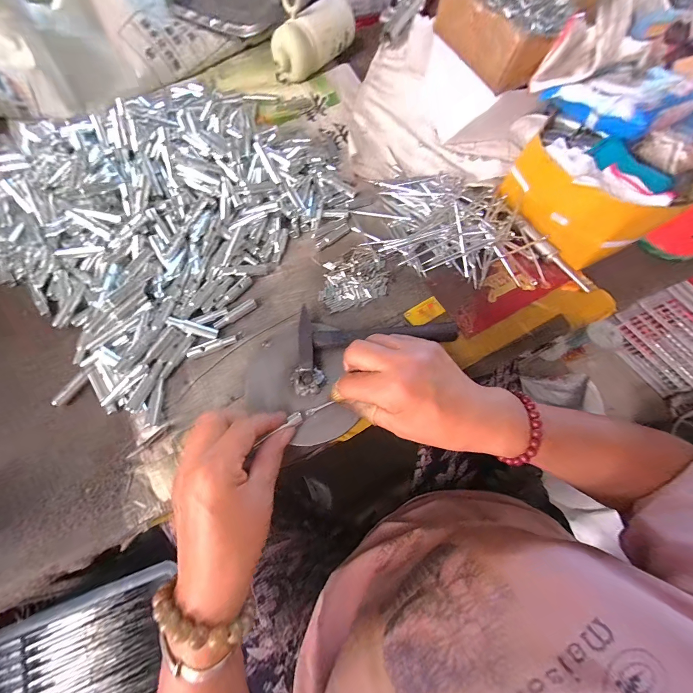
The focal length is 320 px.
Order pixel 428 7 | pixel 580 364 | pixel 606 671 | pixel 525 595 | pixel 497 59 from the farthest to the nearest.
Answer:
pixel 580 364, pixel 428 7, pixel 497 59, pixel 525 595, pixel 606 671

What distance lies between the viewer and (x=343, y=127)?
478mm

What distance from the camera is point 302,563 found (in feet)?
1.319

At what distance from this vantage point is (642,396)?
1.044 meters

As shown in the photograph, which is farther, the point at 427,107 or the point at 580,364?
the point at 580,364

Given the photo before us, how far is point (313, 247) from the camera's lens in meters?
0.399

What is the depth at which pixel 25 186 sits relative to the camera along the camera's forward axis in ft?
1.131

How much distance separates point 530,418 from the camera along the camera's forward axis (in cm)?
26.4

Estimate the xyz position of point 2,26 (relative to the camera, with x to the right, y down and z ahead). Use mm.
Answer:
(-381, -354, 350)

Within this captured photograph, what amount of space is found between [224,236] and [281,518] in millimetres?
369

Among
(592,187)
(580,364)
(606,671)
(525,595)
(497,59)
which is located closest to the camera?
(606,671)

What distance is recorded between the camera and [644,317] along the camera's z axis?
35.84 inches

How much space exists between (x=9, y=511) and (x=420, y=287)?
456 mm

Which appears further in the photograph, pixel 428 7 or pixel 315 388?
pixel 428 7

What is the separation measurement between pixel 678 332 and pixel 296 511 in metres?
1.147

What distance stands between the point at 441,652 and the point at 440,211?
17.09 inches

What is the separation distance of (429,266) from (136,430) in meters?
0.373

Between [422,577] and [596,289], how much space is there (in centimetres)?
37.9

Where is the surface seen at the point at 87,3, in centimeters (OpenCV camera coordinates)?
(-35.4, -46.9, 43.1)

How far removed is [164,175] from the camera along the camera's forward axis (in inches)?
14.50

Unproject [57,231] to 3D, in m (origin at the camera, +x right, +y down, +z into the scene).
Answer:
(-0.307, -0.122, 0.335)

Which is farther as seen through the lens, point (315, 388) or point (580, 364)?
point (580, 364)

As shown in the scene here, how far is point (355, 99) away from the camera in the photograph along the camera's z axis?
0.498 meters
